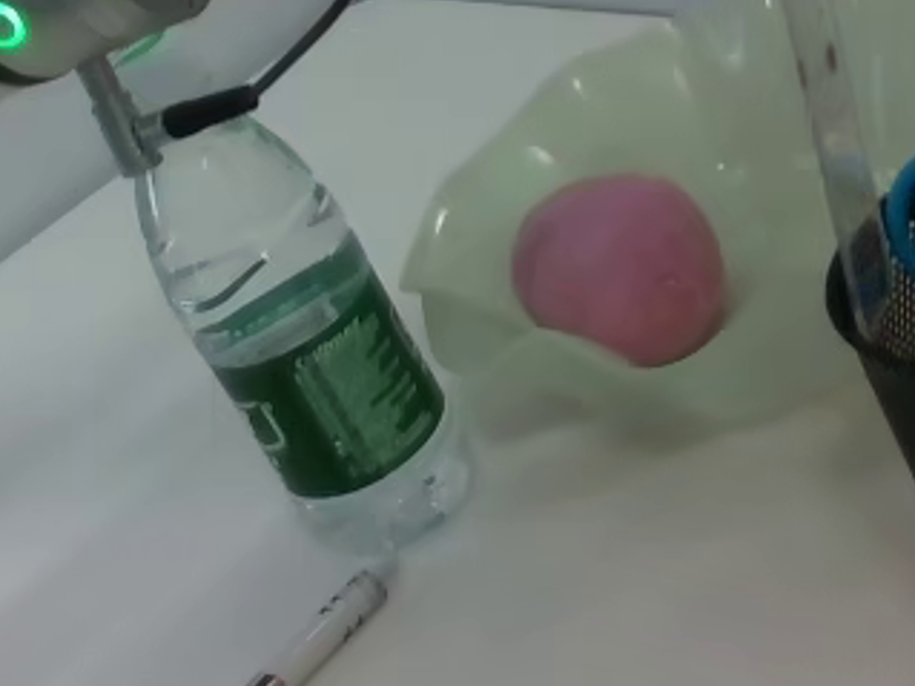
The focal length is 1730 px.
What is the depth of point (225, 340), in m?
0.515
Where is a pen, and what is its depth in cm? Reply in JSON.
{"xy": [345, 612], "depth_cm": 51.9}
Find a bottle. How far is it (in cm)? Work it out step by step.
Pixel: (276, 291)
Edges: (185, 141), (420, 532)
Apparent size = √((420 − 185)² + (532 − 141)²) = 456 px
Actual size ≈ 14.5 cm
Distance = focal length × actual size / apparent size = 1730 × 14.5 / 456 = 55.0 cm
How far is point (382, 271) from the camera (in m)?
0.709
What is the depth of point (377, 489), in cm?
53.0
